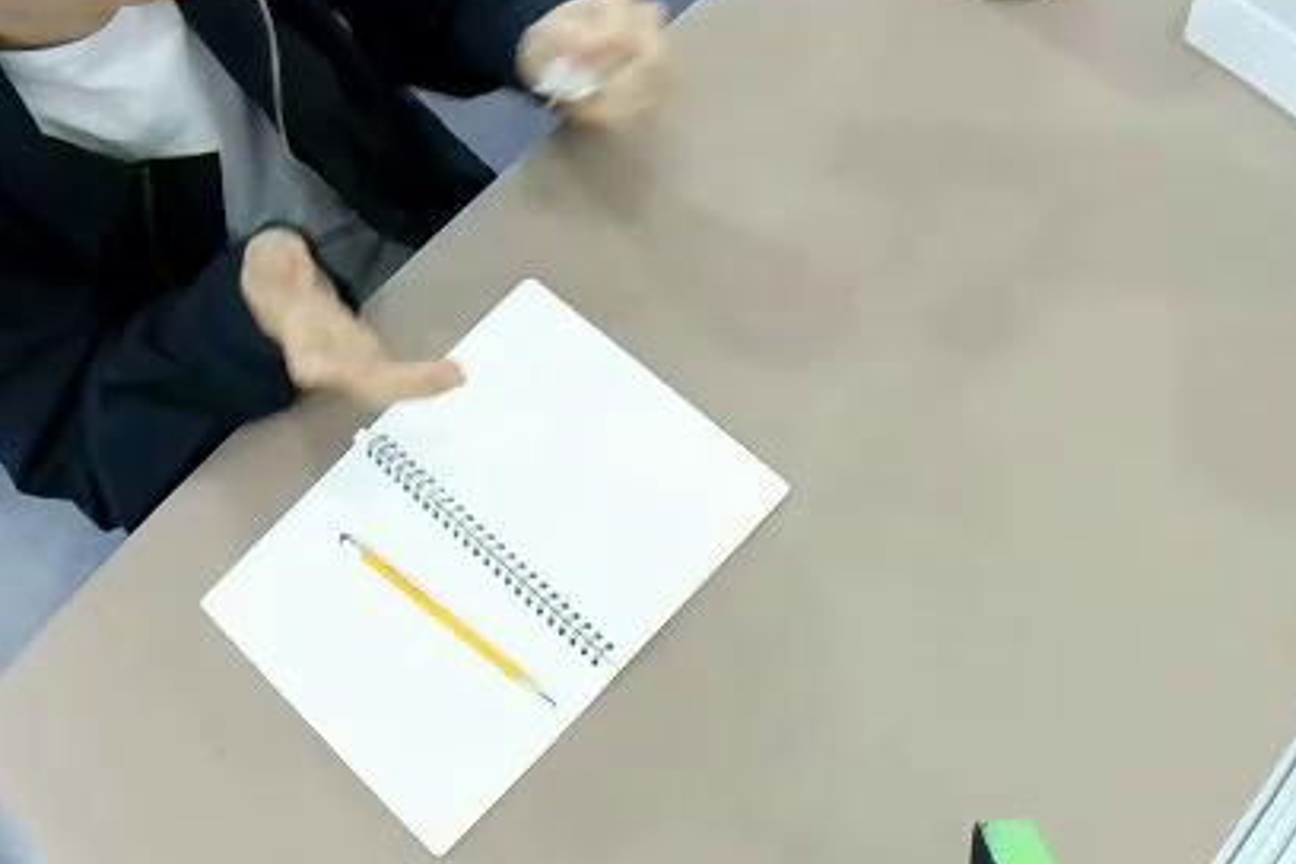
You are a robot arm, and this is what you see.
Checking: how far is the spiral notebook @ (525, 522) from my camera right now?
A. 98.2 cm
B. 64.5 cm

B

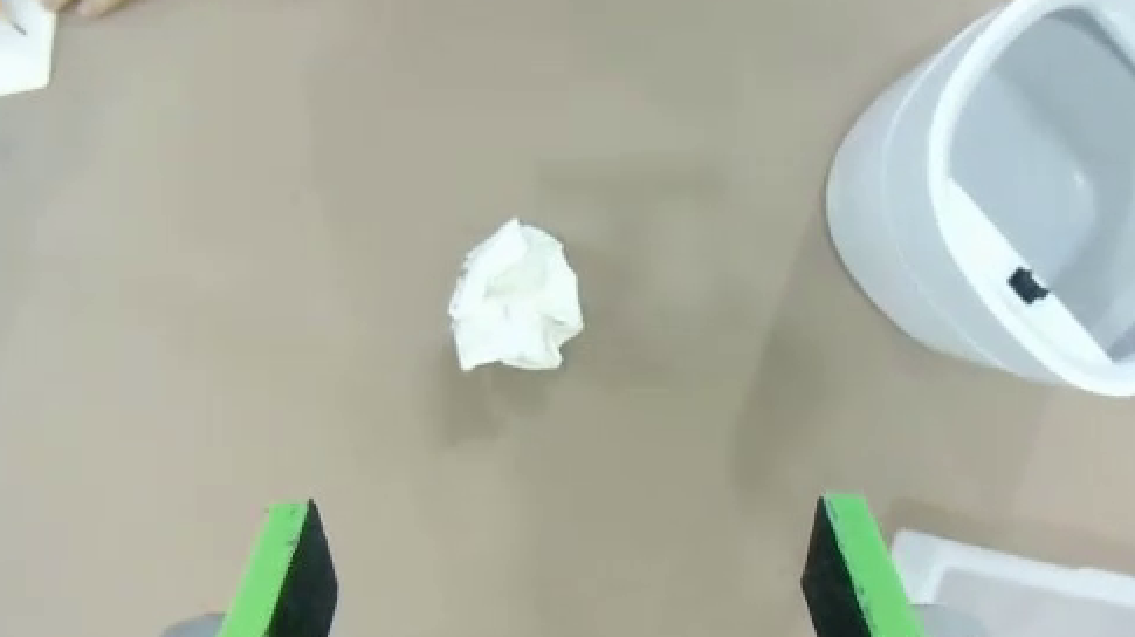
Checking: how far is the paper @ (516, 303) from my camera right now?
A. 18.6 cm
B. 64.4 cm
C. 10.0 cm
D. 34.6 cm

D

